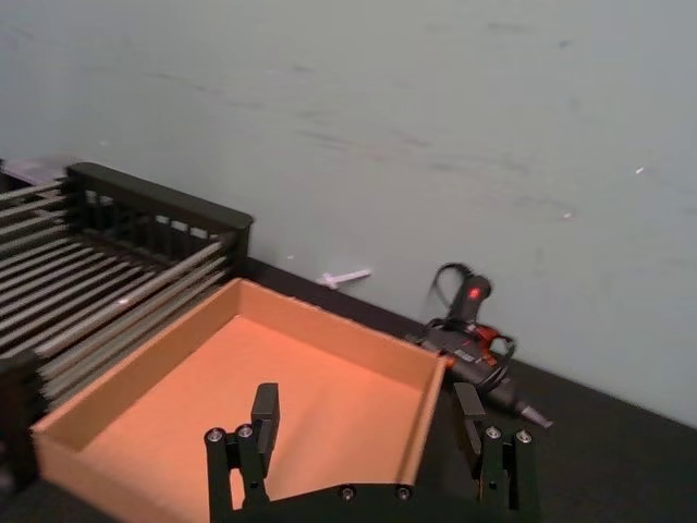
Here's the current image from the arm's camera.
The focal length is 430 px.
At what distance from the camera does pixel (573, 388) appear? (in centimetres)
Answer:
~41.2 centimetres
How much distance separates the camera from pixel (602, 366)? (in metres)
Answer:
~0.418 metres
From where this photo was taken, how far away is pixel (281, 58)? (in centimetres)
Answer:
~42.2 centimetres
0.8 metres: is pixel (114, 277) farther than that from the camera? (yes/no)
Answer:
no
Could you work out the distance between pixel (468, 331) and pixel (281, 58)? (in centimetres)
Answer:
~31.8 centimetres
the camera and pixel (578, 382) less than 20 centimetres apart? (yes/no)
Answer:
no
